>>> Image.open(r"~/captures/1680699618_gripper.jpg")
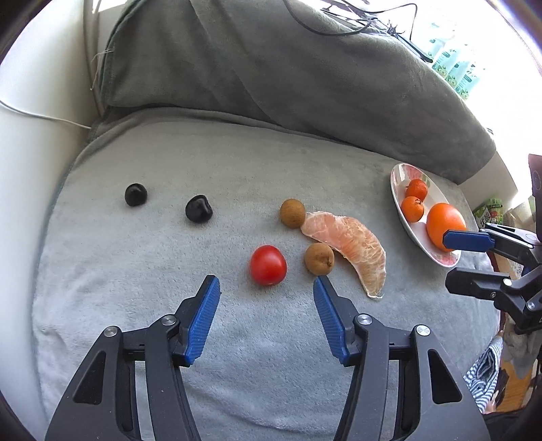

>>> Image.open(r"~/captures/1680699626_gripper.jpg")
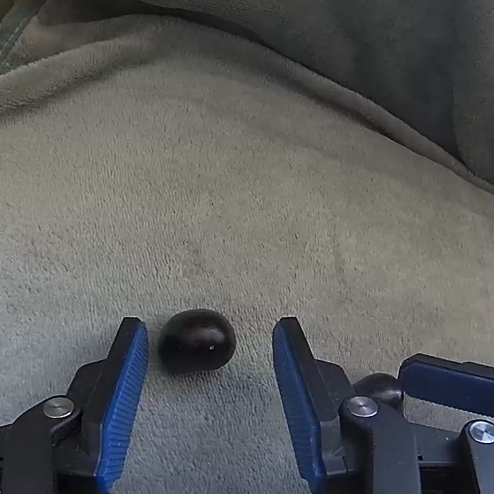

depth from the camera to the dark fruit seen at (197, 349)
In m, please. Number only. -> 0.110
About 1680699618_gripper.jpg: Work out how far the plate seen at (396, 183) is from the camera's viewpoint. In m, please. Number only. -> 0.243
